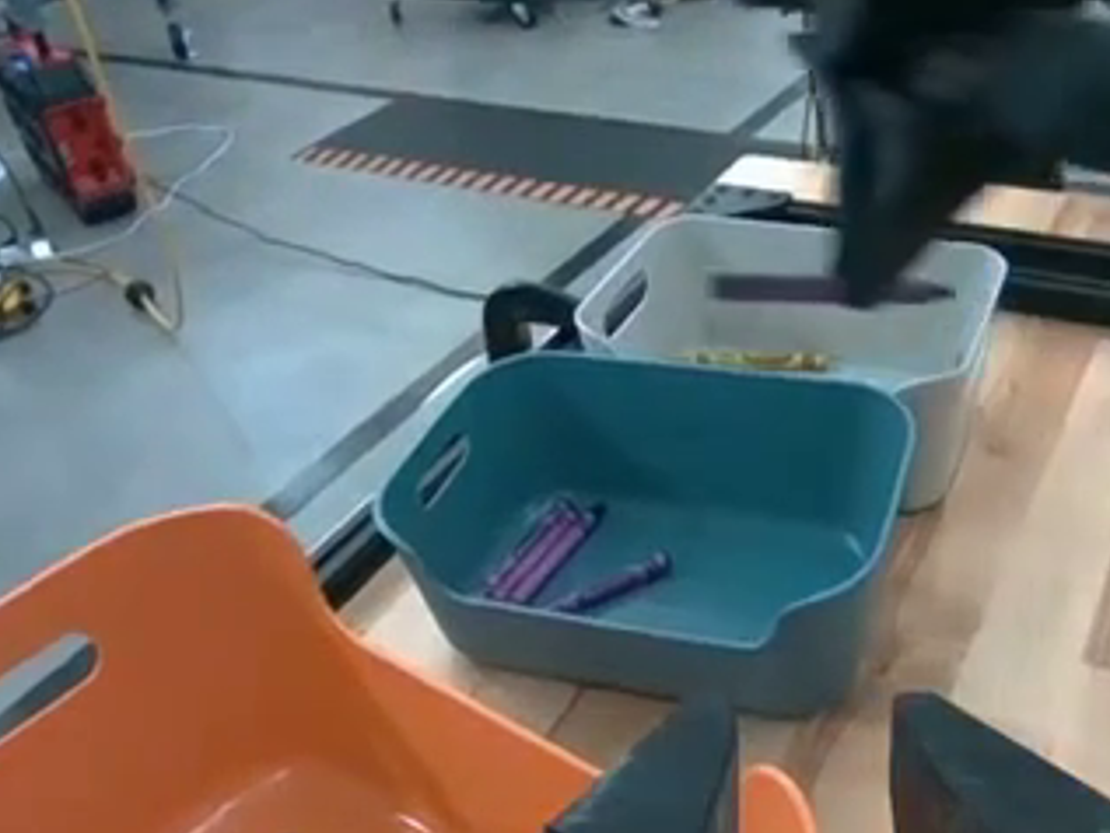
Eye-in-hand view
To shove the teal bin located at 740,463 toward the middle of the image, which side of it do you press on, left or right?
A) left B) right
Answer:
B
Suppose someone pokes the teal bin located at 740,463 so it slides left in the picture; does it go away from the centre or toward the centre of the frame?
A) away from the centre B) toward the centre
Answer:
B
